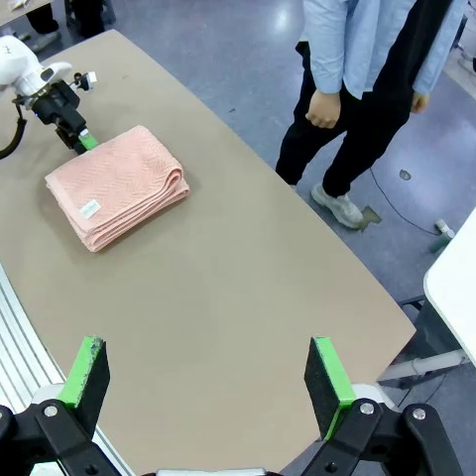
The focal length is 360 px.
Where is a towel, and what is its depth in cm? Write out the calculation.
Position in the image: (123, 180)
Opposite edges: (67, 216), (168, 152)
Span in the image = √((168 - 67)² + (216 - 152)²) = 120 px
Real span ≈ 23.8 cm
Distance = focal length · real span / span in the image = 360 · 23.8 / 120 = 71.4 cm
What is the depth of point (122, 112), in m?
0.84
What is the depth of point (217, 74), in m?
2.11
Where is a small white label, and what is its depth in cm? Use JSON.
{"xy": [92, 207], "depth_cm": 66.8}
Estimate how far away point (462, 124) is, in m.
2.01
